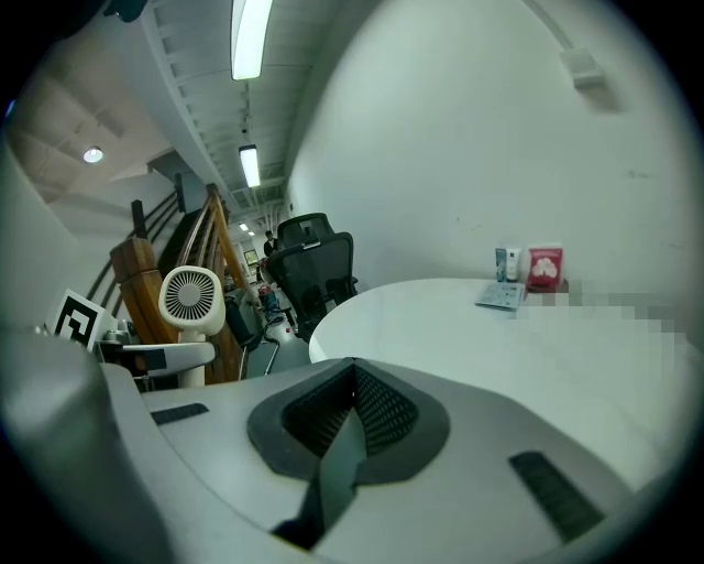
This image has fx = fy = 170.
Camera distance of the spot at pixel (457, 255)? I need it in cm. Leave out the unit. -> 57.9
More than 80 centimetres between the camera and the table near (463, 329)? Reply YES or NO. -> NO
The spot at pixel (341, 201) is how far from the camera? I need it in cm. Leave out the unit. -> 125.5
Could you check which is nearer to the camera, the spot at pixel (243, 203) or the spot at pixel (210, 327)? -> spot at pixel (210, 327)
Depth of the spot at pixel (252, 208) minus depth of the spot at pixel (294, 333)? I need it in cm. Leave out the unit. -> 213.0
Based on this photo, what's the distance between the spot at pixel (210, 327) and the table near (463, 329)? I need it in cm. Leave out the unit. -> 43.9
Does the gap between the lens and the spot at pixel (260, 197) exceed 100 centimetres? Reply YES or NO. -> YES
